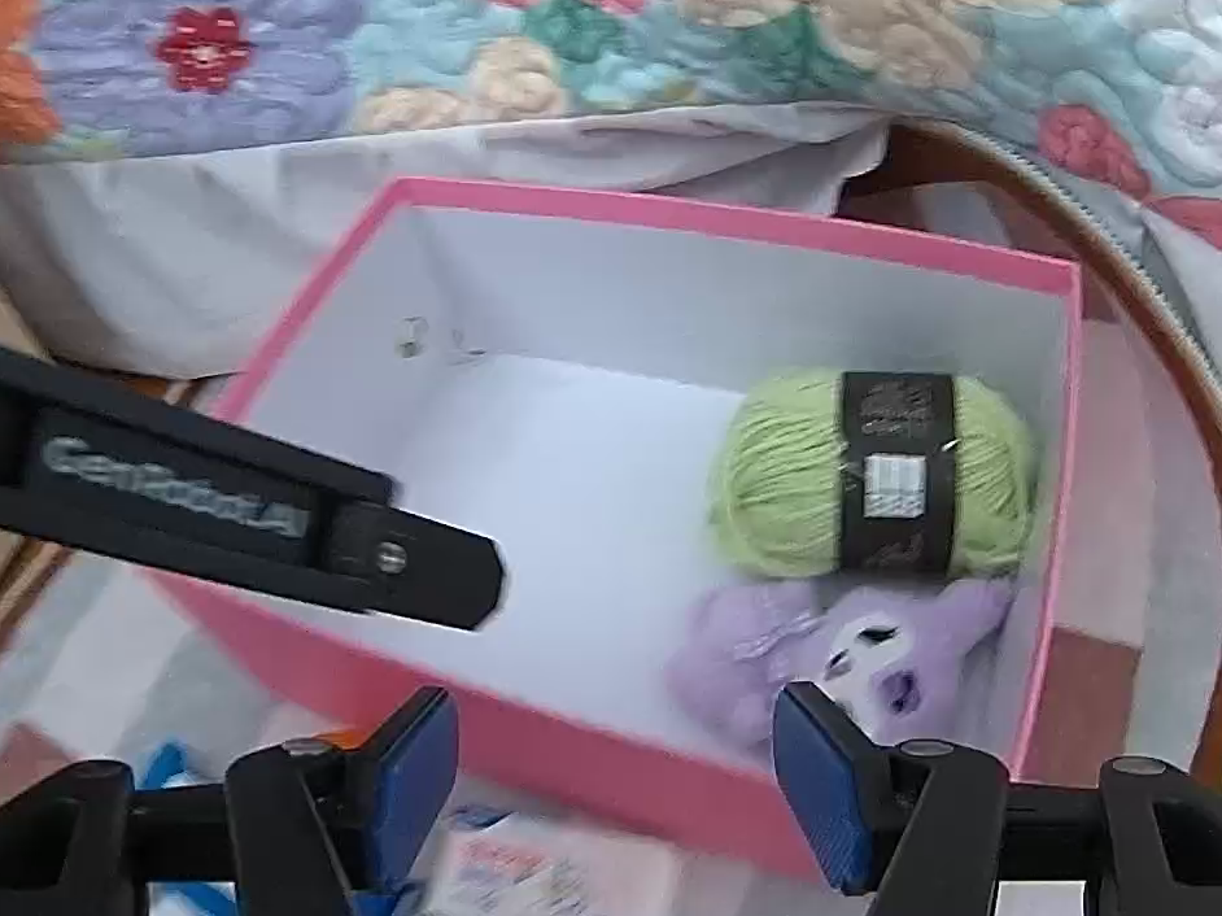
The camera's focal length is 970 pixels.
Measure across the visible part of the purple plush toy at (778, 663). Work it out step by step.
Physical span ≈ 10.4 cm
Edges: (669, 665), (962, 661)
Span in the image = √((962 − 669)² + (665 − 661)²) = 293 px
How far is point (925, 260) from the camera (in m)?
0.326
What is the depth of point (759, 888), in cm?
31.1
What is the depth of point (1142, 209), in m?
0.287
